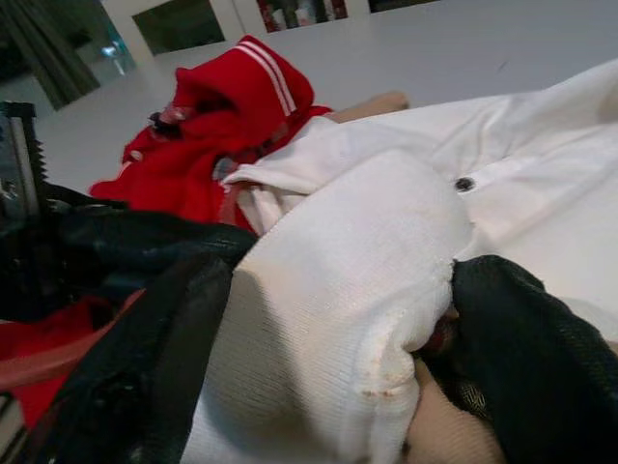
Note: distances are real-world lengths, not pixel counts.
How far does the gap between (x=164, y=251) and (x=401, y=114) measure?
226 mm

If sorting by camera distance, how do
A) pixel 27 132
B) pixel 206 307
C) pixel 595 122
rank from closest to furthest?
1. pixel 206 307
2. pixel 27 132
3. pixel 595 122

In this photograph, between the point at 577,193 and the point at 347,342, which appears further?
the point at 577,193

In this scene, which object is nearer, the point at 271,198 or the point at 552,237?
the point at 552,237

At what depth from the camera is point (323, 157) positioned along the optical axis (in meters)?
0.28

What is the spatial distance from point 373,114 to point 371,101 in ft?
0.07

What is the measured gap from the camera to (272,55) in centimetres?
28.4

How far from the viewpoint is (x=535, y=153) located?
217 mm

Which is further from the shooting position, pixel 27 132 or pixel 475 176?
pixel 475 176

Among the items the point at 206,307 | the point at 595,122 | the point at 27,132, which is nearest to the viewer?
the point at 206,307

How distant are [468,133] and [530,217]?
0.08 m

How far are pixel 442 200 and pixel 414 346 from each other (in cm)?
5.0

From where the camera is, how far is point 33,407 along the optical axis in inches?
6.26

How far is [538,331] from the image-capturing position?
0.231 feet

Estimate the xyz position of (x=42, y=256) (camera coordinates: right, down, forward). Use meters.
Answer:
(-0.099, 0.010, 0.145)

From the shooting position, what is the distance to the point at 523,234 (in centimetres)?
17.0

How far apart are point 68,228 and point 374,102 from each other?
0.854 feet

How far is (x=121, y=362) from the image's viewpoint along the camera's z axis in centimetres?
6.1

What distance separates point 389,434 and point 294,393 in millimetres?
24

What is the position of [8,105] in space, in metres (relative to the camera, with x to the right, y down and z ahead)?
(-0.099, -0.041, 0.128)

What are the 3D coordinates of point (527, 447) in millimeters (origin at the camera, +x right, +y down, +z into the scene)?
(40, 39, 69)

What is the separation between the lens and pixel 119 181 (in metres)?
0.32

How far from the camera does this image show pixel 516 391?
7.3 cm
